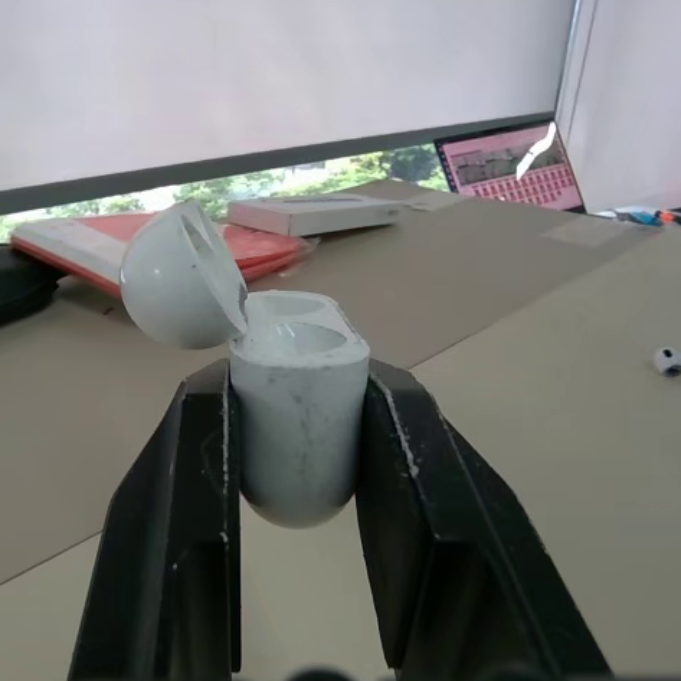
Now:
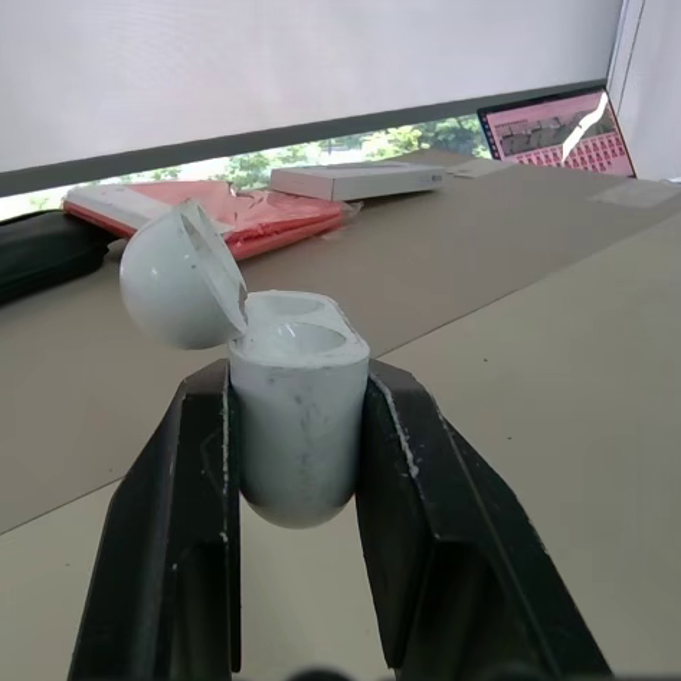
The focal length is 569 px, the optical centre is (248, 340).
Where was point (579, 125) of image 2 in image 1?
[530, 154]
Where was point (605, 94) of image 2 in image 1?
[554, 126]
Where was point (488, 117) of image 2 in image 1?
[444, 147]
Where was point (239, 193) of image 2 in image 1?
hidden
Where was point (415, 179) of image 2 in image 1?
[372, 213]
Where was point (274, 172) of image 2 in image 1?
[230, 204]
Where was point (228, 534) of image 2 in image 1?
on the gripper
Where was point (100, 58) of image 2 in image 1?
[55, 83]
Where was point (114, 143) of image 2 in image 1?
[69, 169]
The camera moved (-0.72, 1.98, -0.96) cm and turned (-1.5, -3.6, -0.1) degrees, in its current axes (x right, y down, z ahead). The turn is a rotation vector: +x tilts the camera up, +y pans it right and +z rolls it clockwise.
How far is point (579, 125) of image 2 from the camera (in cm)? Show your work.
In image 1: (530, 154)
Lens distortion: small
With the camera's turn undone = (530, 154) rotated by (1.5, 3.6, 0.1) degrees = (579, 131)
Shift in y = 131 - 125 = 6 px, too small to triangulate
Depth: about 105.7 cm
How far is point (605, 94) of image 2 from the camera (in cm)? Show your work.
In image 1: (554, 126)
Lens distortion: small
With the camera's turn undone = (554, 126) rotated by (1.5, 3.6, 0.1) degrees = (606, 101)
Shift in y = 101 - 94 = 7 px, too small to triangulate
Depth: about 111.6 cm
